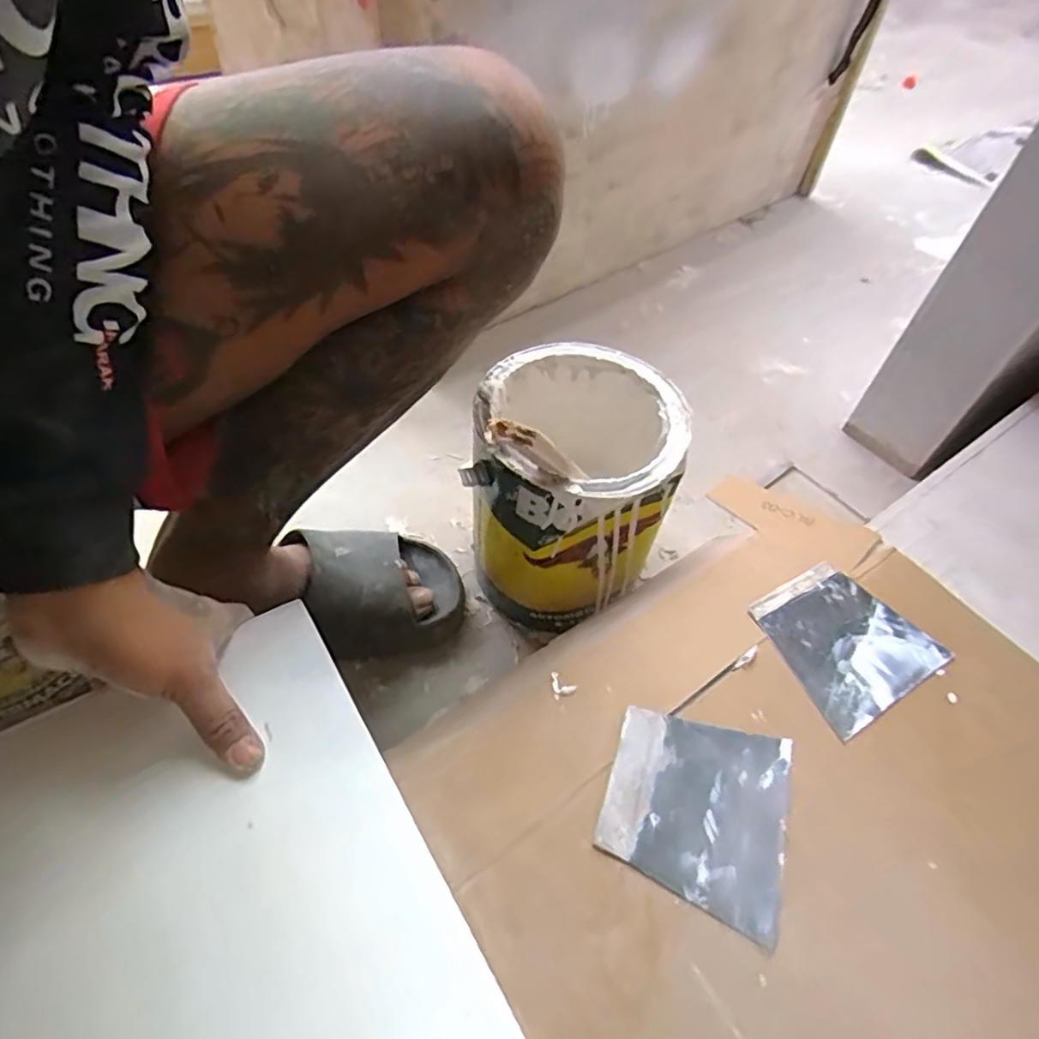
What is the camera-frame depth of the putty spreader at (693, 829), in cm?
36.1
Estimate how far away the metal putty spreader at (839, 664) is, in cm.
42.9
